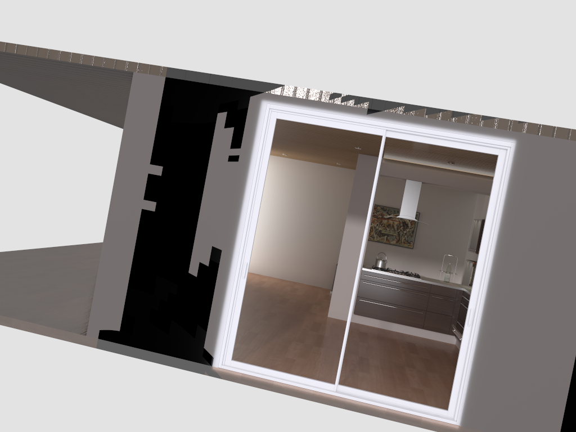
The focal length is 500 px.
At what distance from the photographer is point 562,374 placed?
4393 millimetres

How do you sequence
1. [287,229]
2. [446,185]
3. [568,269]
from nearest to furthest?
[568,269] → [446,185] → [287,229]

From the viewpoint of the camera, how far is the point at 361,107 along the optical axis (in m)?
4.65

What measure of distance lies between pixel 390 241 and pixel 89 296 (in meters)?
6.47

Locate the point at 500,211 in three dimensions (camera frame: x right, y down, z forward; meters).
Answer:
(1.91, -0.04, 4.48)

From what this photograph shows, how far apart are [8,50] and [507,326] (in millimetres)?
5615

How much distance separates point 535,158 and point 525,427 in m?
2.39

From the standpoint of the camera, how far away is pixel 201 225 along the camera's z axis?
16.0ft

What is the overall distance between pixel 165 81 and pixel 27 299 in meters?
3.16

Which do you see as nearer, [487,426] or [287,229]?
[487,426]

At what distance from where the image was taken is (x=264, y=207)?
1129 centimetres

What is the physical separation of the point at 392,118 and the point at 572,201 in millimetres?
1731

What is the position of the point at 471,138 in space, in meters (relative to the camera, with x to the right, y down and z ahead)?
(1.66, -0.70, 4.51)

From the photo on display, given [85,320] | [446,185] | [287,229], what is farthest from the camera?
[287,229]

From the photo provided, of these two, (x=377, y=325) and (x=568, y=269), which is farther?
(x=377, y=325)

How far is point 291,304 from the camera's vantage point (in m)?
8.62

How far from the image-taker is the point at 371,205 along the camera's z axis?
4.67 m

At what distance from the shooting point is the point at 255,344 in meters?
5.85

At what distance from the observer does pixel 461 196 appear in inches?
420

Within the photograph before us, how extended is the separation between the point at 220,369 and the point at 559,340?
3.11 metres

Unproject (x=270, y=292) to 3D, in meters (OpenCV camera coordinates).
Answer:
(-0.33, 1.43, 9.31)

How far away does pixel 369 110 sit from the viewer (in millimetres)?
4646

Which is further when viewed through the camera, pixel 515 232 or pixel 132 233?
pixel 132 233
